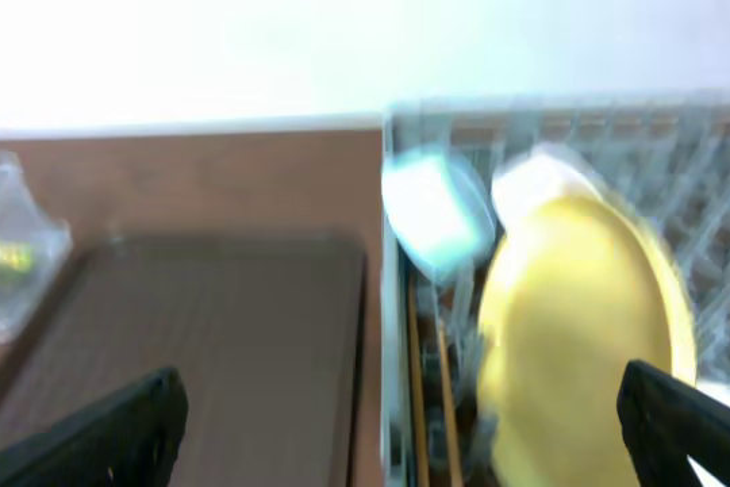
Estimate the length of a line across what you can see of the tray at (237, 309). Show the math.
Real span ≈ 30.8 cm
Edge pixels: (6, 359), (357, 359)
Apparent span = 357 − 6 = 351 px
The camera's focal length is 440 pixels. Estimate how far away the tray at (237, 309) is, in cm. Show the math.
Distance from the camera = focal length × real span / apparent span = 440 × 30.8 / 351 = 38.6 cm
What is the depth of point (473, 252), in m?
0.360
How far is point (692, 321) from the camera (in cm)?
37.6
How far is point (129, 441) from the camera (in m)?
0.077
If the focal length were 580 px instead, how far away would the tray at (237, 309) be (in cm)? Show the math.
Distance from the camera = focal length × real span / apparent span = 580 × 30.8 / 351 = 50.9 cm
